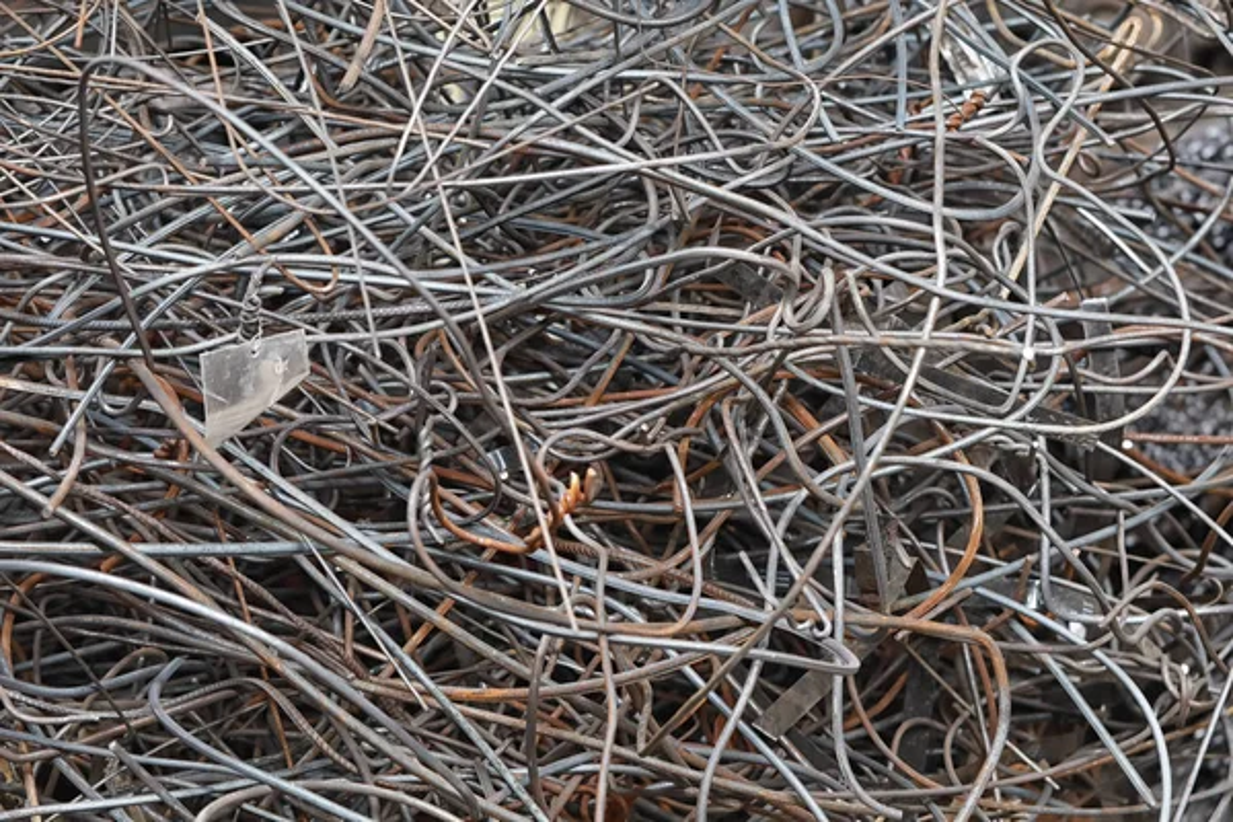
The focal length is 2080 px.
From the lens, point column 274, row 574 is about 1.91 meters away.
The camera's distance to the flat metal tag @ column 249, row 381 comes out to 1.64 meters.
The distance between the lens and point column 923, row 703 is 1.92 meters.
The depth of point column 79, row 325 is 1.79 meters.
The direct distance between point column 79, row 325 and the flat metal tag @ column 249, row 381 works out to 0.23 meters.
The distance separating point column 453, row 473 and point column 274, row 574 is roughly 0.20 meters.
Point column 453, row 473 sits 1.85 meters from the camera.
